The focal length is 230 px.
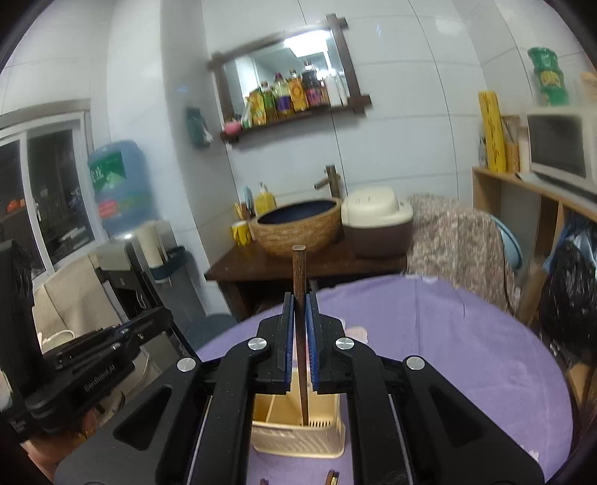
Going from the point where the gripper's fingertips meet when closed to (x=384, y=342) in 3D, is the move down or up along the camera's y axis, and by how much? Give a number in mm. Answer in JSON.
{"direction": "down", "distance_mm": 160}

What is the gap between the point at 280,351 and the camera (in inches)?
3.04

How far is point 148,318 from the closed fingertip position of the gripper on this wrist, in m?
0.12

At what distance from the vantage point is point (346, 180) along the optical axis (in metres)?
1.09

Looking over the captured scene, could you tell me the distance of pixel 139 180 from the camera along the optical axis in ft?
2.61

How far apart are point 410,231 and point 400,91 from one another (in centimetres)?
71.8

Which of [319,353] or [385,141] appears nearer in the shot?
[319,353]

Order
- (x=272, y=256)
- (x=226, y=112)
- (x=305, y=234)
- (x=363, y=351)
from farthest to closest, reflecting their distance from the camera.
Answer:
1. (x=226, y=112)
2. (x=272, y=256)
3. (x=305, y=234)
4. (x=363, y=351)

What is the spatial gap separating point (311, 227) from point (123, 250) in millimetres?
721

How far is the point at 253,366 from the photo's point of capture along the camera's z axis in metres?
0.07

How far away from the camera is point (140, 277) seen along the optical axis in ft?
2.46

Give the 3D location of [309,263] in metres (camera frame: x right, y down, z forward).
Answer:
(0.037, 0.080, 0.791)

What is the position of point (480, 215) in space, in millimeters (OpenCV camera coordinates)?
(608, -84, 593)

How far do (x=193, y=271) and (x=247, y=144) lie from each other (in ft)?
2.33

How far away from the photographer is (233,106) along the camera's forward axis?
1.07m

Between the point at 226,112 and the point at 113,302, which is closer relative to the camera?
the point at 113,302

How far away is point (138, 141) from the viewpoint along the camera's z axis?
2.652 ft

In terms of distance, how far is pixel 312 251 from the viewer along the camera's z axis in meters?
0.83

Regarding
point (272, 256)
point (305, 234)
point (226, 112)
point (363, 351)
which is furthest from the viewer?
point (226, 112)

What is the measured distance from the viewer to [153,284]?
2.610 feet

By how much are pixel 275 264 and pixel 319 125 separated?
0.69 m

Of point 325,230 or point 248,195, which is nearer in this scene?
point 325,230

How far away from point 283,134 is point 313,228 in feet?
1.91

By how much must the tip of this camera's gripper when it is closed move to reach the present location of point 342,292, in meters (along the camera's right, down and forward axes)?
(0.104, 0.089, 0.416)

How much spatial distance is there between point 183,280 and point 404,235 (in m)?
0.96

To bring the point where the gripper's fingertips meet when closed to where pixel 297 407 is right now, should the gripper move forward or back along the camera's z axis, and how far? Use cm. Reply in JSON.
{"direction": "forward", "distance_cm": 11.5}

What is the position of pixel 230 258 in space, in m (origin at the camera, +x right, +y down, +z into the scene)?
(-0.313, 0.080, 1.018)
